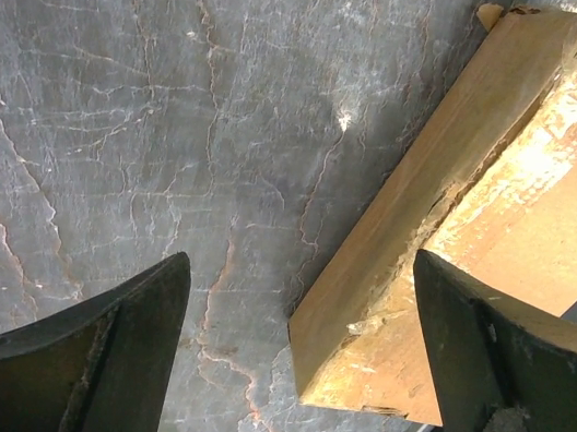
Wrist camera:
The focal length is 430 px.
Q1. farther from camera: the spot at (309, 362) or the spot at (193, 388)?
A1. the spot at (193, 388)

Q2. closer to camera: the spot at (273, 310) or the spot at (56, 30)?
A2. the spot at (56, 30)

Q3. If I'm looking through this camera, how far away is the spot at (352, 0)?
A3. around 153 mm

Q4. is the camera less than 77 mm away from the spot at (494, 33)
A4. no

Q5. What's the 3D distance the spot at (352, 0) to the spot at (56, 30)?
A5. around 103 mm

